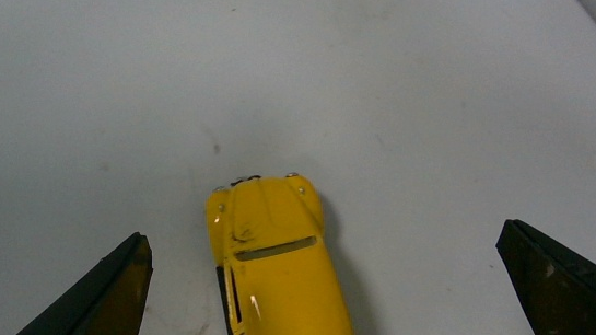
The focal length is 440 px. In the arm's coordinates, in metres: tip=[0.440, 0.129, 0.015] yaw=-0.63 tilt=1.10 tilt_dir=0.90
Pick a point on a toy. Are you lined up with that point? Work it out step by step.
Toy: pixel (276, 282)
Going straight down, the gripper lands at: (277, 295)
Error right in the picture ≈ -0.001 m
Error up in the picture ≈ 0.004 m
Picture right, in the arm's axes = (cos(yaw), sin(yaw)) = (cos(-0.63), sin(-0.63)) = (0.808, -0.589)
Picture up, in the arm's axes = (-sin(yaw), cos(yaw)) = (0.589, 0.808)
Move = error right * picture right + error up * picture up = -0.001 * (0.808, -0.589) + 0.004 * (0.589, 0.808) = (0.002, 0.004) m
New position = tip + move = (0.440, 0.129) + (0.002, 0.004) = (0.442, 0.133) m
Length of the move = sqrt(0.002^2 + 0.004^2) = 0.004 m
Lined up (within 0.02 m)? 0.004 < 0.02, so yes
